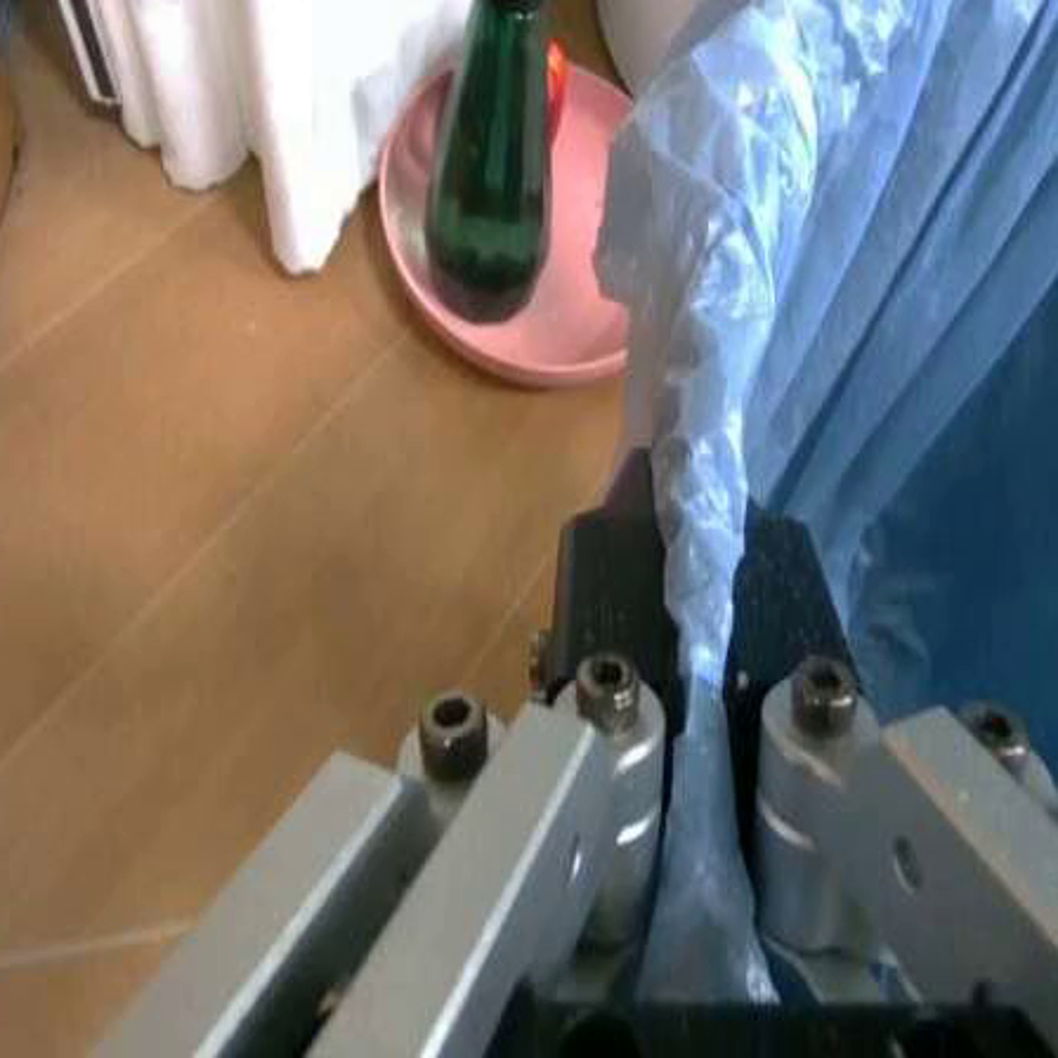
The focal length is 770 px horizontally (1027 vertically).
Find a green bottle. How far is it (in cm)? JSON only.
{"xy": [490, 183], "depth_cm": 43.3}
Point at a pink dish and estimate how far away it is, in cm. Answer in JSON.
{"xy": [563, 338], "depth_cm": 50.7}
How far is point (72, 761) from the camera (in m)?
0.364
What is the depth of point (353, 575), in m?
0.423
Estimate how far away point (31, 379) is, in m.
0.420
